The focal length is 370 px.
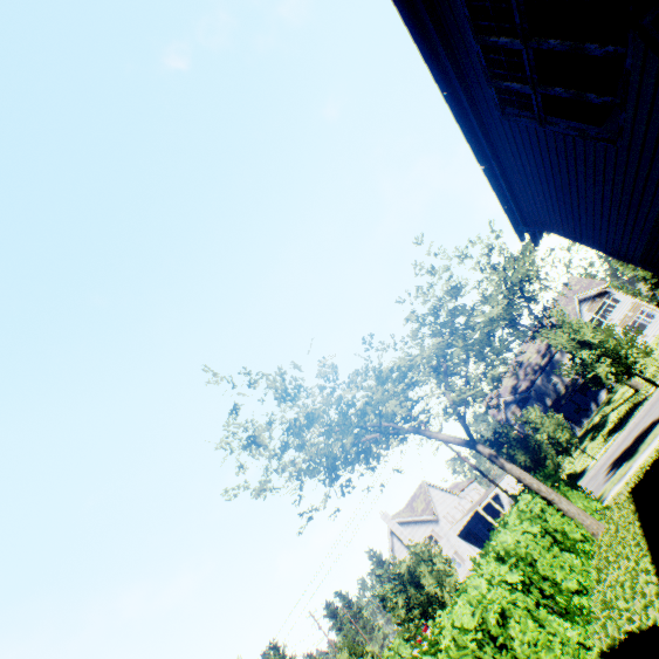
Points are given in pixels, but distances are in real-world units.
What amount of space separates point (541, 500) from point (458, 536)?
39.5m

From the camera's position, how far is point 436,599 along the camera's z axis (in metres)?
23.7

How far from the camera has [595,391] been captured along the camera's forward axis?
4284 cm

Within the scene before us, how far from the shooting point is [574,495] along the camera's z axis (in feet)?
53.1

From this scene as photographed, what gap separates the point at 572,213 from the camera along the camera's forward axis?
9124 millimetres

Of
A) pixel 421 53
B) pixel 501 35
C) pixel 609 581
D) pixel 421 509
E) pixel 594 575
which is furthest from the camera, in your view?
pixel 421 509

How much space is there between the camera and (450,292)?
2007 centimetres

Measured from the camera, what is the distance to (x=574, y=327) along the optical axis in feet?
66.6

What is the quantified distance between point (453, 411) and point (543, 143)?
1132 centimetres

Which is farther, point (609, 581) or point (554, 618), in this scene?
point (609, 581)

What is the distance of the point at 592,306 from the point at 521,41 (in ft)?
156

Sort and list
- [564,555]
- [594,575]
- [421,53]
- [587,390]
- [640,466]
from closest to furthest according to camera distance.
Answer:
[421,53]
[594,575]
[564,555]
[640,466]
[587,390]

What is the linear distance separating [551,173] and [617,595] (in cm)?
934

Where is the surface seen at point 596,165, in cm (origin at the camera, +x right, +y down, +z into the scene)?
(471, -287, 655)

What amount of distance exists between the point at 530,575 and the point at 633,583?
6.91 feet

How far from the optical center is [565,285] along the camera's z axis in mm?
34241

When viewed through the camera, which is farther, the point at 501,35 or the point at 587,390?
the point at 587,390

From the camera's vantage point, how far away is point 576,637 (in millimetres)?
7361

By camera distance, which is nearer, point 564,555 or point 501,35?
point 501,35

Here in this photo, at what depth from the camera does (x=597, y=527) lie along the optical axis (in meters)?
12.9

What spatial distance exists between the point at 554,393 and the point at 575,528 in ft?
123

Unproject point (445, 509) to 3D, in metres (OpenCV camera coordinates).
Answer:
(16.24, 25.11, 51.22)

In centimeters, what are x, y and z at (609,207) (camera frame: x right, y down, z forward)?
(589, -254, 779)
